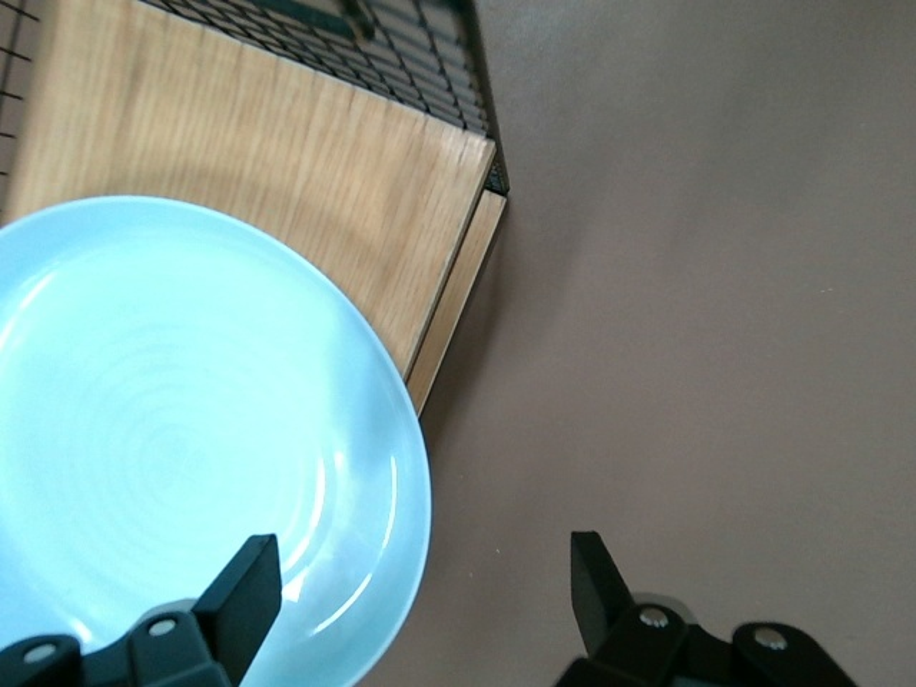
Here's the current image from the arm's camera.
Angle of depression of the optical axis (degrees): 79
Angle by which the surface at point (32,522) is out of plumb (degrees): 77
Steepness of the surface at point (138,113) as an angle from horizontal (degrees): 0
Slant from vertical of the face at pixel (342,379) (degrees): 76
